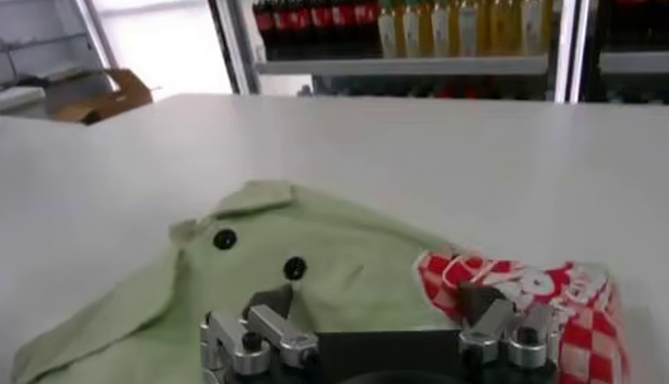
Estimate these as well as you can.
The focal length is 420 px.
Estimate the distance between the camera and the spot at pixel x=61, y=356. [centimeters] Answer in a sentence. Relative to the camera, the spot at pixel x=61, y=356 sits at a depth of 24.7cm.
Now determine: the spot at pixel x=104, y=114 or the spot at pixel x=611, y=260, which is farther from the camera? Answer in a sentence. As for the spot at pixel x=104, y=114 and the spot at pixel x=611, y=260, the farther away is the spot at pixel x=104, y=114.
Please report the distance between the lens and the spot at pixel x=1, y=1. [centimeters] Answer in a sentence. The z-distance from the camera to the spot at pixel x=1, y=1 is 261.3cm.
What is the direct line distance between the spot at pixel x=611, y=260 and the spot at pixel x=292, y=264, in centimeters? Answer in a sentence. The actual distance between the spot at pixel x=611, y=260 and the spot at pixel x=292, y=264 is close to 20.1cm.
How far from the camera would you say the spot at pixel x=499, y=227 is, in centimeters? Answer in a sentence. The spot at pixel x=499, y=227 lies at roughly 29.2cm from the camera.
